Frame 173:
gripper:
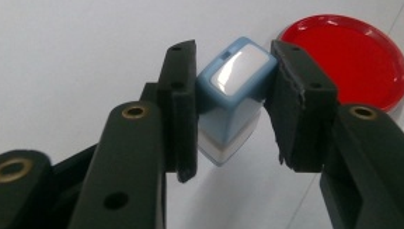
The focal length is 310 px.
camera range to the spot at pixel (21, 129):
17 centimeters
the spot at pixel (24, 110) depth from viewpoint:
18 centimeters
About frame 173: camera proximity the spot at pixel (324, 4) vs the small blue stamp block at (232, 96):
the small blue stamp block at (232, 96)
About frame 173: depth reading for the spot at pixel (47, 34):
21 centimeters
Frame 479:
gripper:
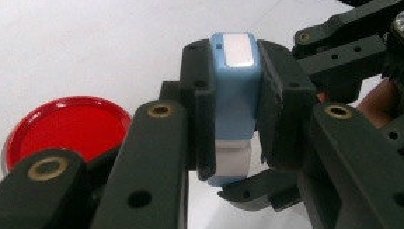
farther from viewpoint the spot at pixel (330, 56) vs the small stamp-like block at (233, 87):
the spot at pixel (330, 56)
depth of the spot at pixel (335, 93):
15 centimeters
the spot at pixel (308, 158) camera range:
8 centimeters
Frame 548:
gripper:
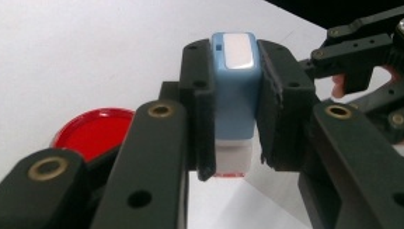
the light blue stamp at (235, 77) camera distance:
9 centimeters
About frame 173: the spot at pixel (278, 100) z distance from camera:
10 centimeters
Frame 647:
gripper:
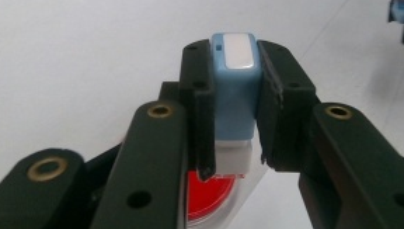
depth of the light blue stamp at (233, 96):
10 centimeters
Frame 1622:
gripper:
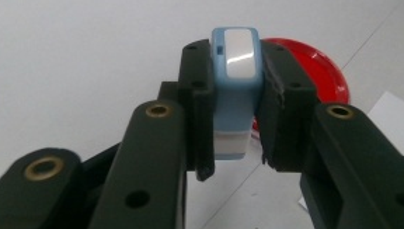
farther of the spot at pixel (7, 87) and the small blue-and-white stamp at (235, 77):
the spot at pixel (7, 87)
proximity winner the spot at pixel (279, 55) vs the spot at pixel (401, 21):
the spot at pixel (279, 55)
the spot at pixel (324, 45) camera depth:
22 centimeters
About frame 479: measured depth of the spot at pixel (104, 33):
29 centimeters
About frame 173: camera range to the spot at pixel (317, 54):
18 centimeters
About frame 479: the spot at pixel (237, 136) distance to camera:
11 centimeters
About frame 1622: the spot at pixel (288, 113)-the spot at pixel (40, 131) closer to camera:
the spot at pixel (288, 113)
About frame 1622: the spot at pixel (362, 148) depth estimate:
6 centimeters
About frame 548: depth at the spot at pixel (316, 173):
8 centimeters
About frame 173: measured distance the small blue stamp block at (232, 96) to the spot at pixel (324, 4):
16 centimeters
